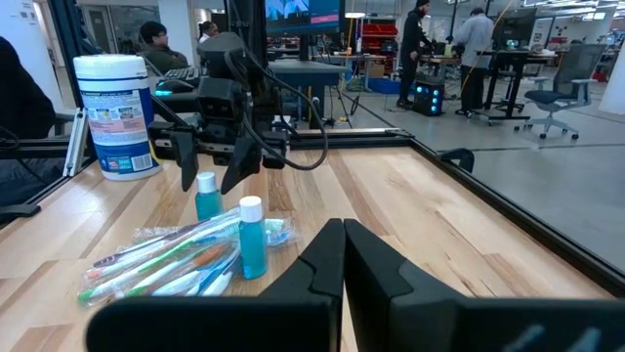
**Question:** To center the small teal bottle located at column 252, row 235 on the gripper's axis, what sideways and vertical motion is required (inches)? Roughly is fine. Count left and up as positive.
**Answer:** [+3, -5]

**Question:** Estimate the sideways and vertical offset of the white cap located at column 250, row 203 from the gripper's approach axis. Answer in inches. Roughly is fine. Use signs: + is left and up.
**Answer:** [+3, -3]

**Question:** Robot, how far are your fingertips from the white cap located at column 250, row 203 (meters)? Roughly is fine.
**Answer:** 0.23

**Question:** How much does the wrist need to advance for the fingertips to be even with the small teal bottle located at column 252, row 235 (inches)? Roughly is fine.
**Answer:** 8

